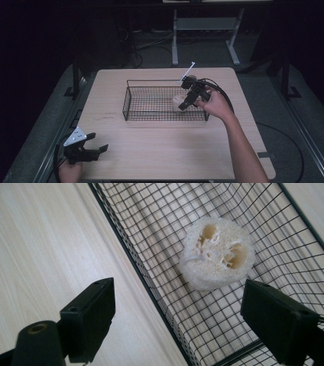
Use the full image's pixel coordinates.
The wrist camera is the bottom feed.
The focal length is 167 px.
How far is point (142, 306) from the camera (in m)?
0.219
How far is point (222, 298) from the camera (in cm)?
21.2
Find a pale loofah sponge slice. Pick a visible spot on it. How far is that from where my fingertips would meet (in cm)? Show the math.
Where the fingertips would meet: pixel (174, 284), depth ≈ 11.2 cm
Pale loofah sponge slice: pixel (217, 252), depth ≈ 13.5 cm
Ahead = object depth - fingertip depth = 13.5 - 11.2 = 2.3 cm
Right of the fingertips ≈ 3.6 cm
Down from the fingertips ≈ -2.5 cm
Straight-line distance = sqrt(ahead^2 + right^2 + down^2) = sqrt(2.3^2 + 3.6^2 + (-2.5)^2) = 4.9 cm
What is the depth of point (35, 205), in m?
0.241
